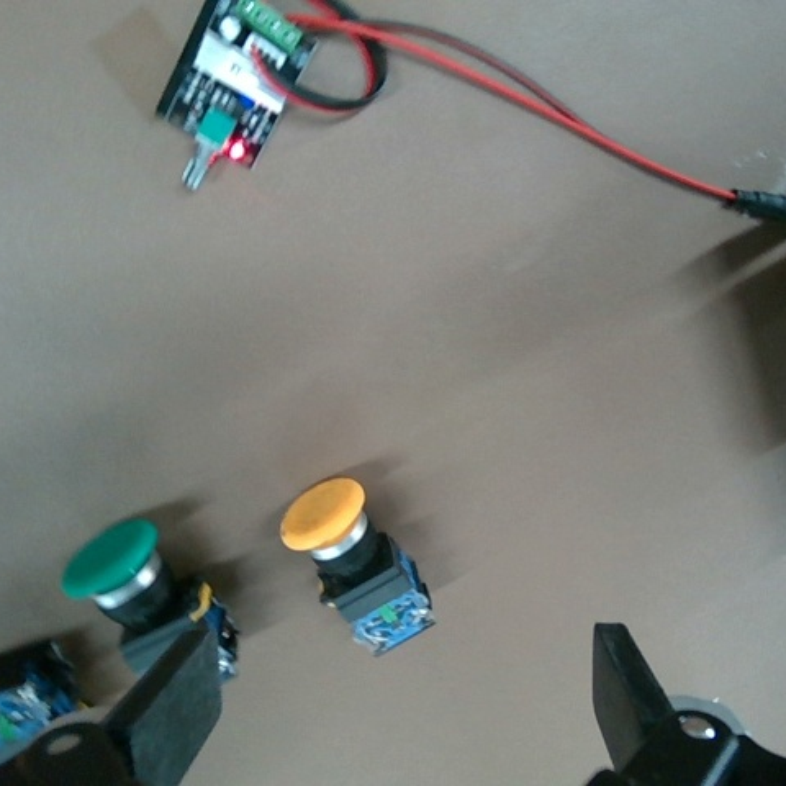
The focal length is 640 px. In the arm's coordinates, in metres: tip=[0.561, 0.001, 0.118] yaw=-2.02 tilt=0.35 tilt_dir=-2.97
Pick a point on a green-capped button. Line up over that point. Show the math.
Green-capped button: pixel (123, 567)
Spot straight below the gripper: (367, 440)
Offset right in the picture ≈ -0.100 m
Offset up in the picture ≈ -0.030 m
Picture right, in the arm's axes = (cos(yaw), sin(yaw)) = (cos(-2.02), sin(-2.02)) = (-0.434, -0.901)
Picture up, in the arm's axes = (-sin(yaw), cos(yaw)) = (0.901, -0.434)
Move = offset right × picture right + offset up × picture up = -0.100 × (-0.434, -0.901) + (-0.030) × (0.901, -0.434) = (0.016, 0.103) m
Goal = tip + move = (0.561, 0.001) + (0.016, 0.103) = (0.577, 0.104) m
Distance to move = √(0.016² + 0.103²) = 0.104 m
Lined up to begin with (within 0.02 m)? 0.104 ≥ 0.02, so no
